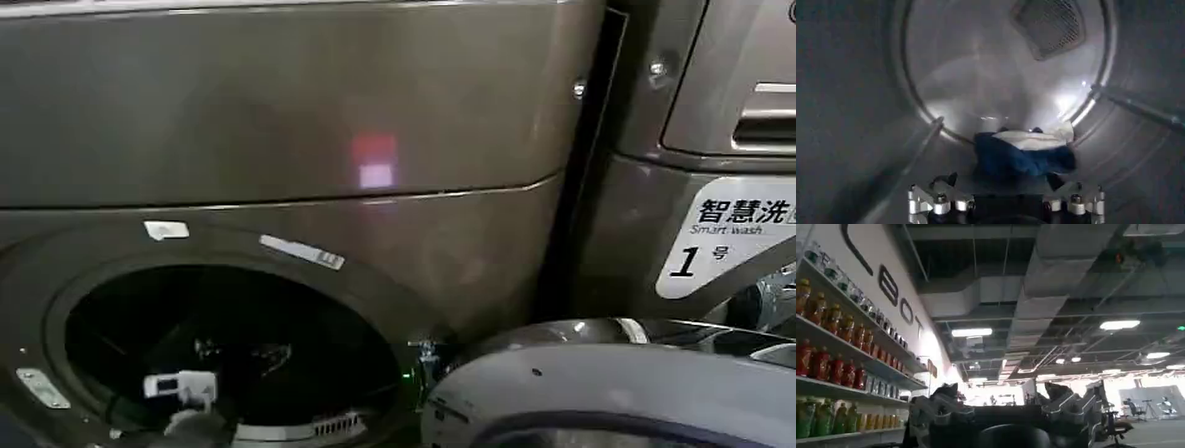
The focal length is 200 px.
Distance, the spot at (x=996, y=121) to the spot at (x=1096, y=77) in centimeters? Just the number.
32.8
the depth at the spot at (x=994, y=86) in centimeters? Just the number.
65.9
Depth of the spot at (x=961, y=124) from the viewer in centimeters? Just the number.
65.3
what depth is the spot at (x=945, y=71) at
[centimeters] Just the number.
63.8
From where the camera stands, is the spot at (x=996, y=121) or the spot at (x=1096, y=77) closer?
spot at (x=1096, y=77)
The spot at (x=912, y=83) closer than 90cm to the lens? (Y/N)
Y
